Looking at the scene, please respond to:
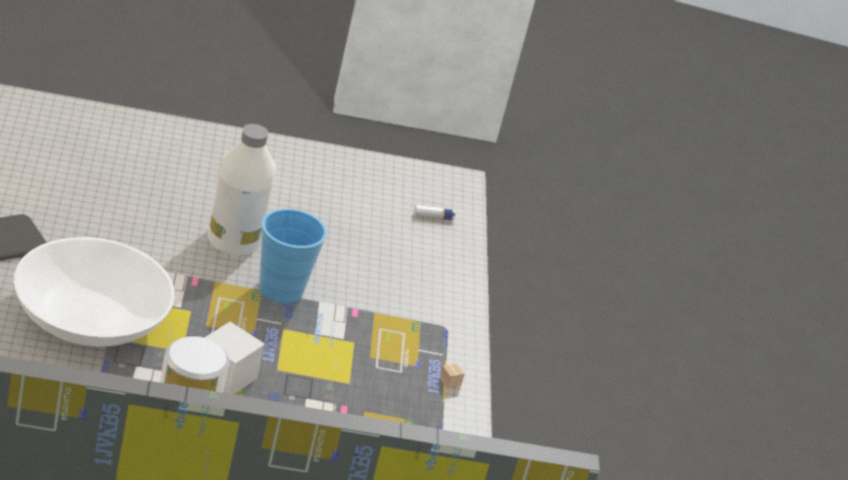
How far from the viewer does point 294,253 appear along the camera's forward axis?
248.3 cm

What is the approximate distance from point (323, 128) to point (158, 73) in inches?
13.97

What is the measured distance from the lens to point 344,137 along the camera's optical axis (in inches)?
172.41

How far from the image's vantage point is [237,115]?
4362 mm

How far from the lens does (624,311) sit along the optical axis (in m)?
4.099

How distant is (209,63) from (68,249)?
6.742 ft

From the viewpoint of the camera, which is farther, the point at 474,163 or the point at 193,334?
the point at 474,163

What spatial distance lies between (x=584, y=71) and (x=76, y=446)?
3039 mm

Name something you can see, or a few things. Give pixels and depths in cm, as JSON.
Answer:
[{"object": "cube", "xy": [452, 375], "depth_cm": 246.3}, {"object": "battery", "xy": [434, 212], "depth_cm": 273.1}]

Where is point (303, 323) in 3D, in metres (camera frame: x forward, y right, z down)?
(2.514, -0.138, 0.096)

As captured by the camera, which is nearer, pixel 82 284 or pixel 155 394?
pixel 155 394

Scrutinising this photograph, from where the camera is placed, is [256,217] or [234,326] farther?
[256,217]

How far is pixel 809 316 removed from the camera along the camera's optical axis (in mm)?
4213

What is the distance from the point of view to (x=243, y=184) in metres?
2.535

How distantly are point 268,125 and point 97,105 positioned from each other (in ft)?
5.163

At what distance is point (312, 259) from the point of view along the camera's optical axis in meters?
2.504

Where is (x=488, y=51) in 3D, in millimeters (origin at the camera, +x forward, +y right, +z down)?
(4351, 128, -374)

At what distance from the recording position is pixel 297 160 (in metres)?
2.782
